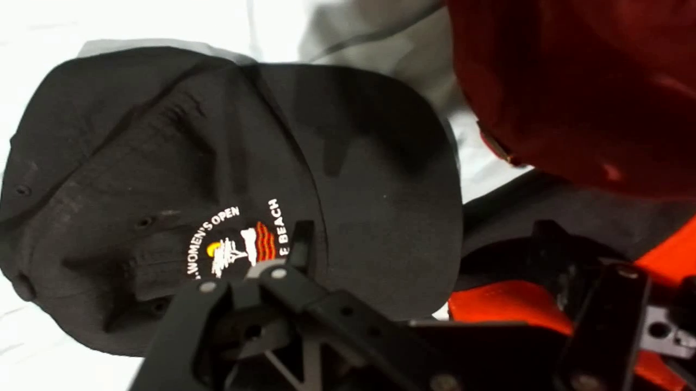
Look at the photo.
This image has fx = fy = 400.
farther from viewpoint the spot at pixel [308, 314] vs the spot at pixel [249, 249]	the spot at pixel [249, 249]
camera depth of the spot at pixel [485, 60]	6.7 inches
the spot at pixel [352, 24] camera distance	8.0 inches
